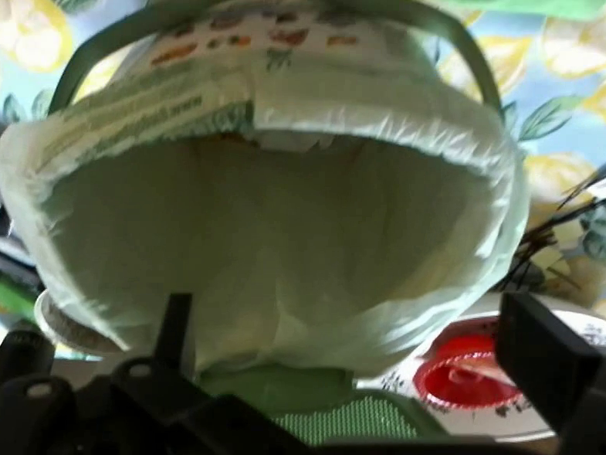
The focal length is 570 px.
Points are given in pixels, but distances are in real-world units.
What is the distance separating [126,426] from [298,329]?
0.258 meters

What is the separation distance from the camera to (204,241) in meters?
0.430

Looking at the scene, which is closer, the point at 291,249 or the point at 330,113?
the point at 330,113

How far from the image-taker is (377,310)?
350 mm

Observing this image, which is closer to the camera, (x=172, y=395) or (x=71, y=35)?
(x=172, y=395)

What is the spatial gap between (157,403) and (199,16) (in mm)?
329

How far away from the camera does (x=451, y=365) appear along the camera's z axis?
2.480 feet

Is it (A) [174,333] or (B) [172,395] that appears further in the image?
(A) [174,333]

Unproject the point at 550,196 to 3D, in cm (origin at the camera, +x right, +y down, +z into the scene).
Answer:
(24.4, -3.0, 59.5)

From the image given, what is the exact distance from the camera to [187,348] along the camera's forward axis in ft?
0.435

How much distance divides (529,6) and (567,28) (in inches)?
1.94

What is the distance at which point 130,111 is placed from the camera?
0.284 m

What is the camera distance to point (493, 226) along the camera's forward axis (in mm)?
322

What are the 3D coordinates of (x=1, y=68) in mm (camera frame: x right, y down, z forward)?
(-267, -142, 483)

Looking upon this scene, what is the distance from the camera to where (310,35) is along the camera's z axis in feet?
1.138

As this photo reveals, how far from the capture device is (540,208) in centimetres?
60.9

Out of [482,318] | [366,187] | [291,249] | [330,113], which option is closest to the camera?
[330,113]

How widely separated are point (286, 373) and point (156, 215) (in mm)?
153

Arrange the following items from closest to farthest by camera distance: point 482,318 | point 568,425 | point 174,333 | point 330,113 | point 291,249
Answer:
point 568,425 → point 174,333 → point 330,113 → point 291,249 → point 482,318

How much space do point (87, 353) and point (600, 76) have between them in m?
0.653

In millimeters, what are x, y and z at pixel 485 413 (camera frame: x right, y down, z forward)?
(259, 268, 840)

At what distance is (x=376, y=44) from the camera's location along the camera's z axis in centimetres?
34.5

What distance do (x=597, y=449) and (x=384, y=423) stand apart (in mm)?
304
